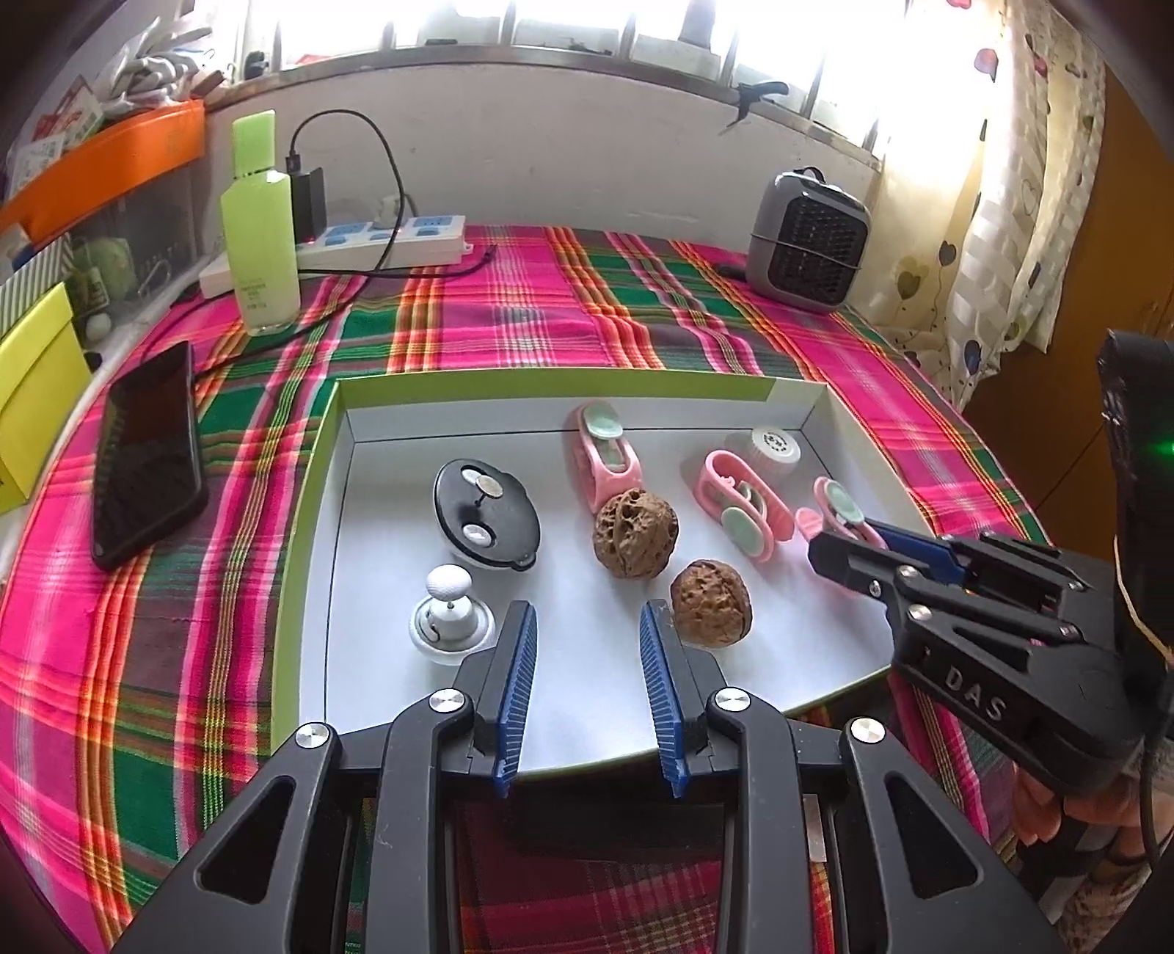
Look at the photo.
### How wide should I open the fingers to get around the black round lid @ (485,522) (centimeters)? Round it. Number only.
4

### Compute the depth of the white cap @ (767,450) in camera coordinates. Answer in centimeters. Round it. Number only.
19

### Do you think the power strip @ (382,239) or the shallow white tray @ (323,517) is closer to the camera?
shallow white tray

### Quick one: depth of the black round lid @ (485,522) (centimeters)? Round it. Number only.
15

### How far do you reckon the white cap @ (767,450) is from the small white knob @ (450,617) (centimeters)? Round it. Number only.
15

